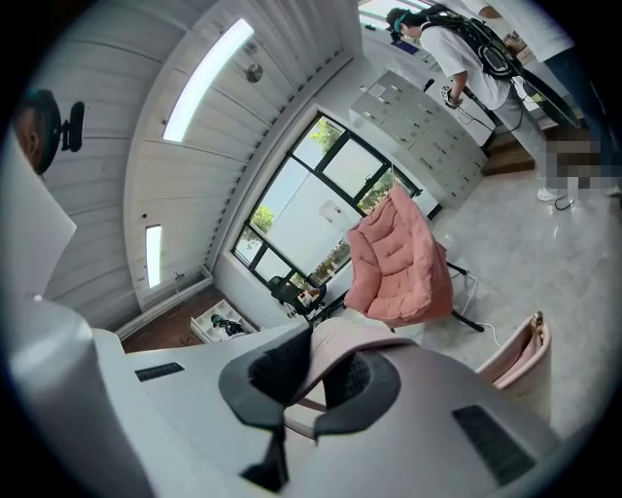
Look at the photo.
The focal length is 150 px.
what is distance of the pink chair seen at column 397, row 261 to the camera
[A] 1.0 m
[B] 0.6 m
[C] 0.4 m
A
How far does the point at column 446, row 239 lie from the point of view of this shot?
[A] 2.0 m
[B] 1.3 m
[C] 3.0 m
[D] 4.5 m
B
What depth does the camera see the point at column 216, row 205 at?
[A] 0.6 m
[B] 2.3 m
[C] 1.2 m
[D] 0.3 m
B
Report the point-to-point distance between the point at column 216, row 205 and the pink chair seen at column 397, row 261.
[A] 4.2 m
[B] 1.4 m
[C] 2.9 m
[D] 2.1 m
C
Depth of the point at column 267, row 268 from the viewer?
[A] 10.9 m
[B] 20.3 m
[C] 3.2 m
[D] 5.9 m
C
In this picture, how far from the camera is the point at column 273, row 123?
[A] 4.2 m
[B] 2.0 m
B
